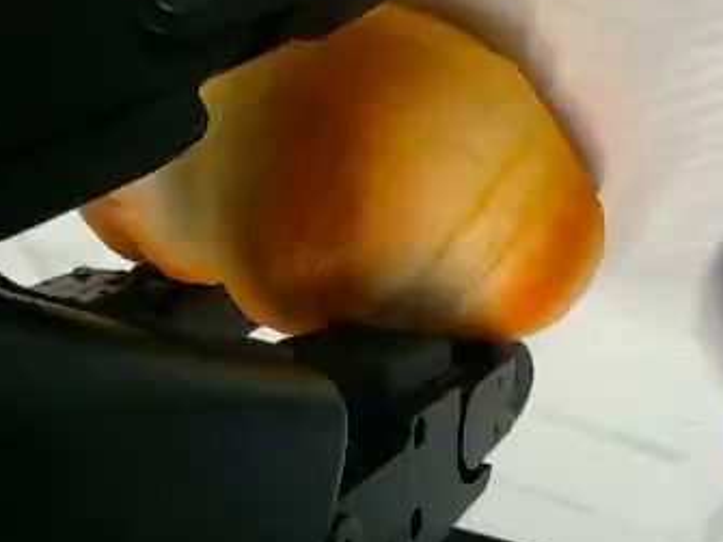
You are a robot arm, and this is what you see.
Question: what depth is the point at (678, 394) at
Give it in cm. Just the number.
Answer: 23.6

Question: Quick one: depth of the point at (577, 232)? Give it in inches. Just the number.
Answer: 5.5

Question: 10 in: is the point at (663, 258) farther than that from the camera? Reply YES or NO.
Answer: NO.

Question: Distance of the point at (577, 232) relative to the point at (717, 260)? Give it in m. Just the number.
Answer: 0.052

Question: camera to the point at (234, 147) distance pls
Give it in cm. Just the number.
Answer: 12.4

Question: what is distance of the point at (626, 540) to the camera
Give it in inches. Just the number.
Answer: 14.5

